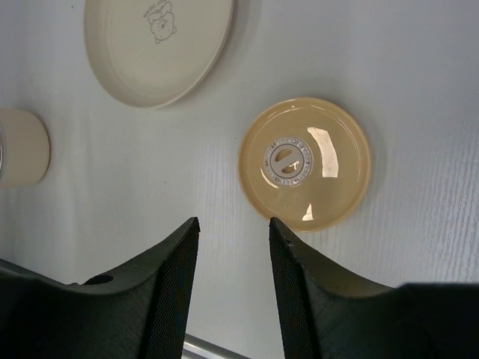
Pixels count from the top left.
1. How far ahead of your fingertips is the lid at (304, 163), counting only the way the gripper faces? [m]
about 0.09 meters
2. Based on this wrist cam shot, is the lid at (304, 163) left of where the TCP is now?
no
